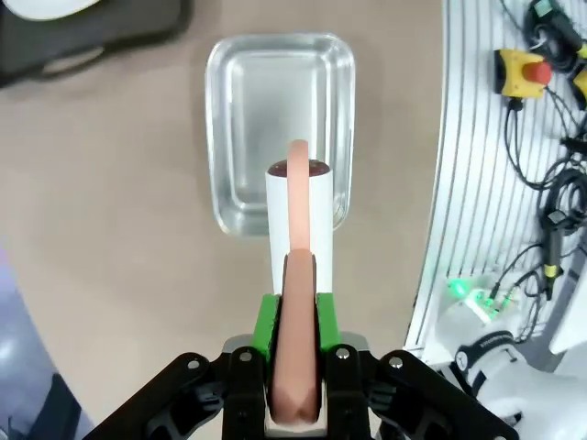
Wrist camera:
Looking at pixel (347, 147) and pixel (253, 252), the camera sits closer to pixel (347, 147).
The distance from the camera to pixel (296, 390) is 10.2 centimeters.
Between pixel (179, 62) and pixel (361, 290), the one lying at greater depth is pixel (361, 290).
Seen from the camera, pixel (27, 247) lies at a depth of 35.8 centimeters.
As the crow flies, pixel (361, 290) to pixel (296, 390) is 33.3 centimeters.
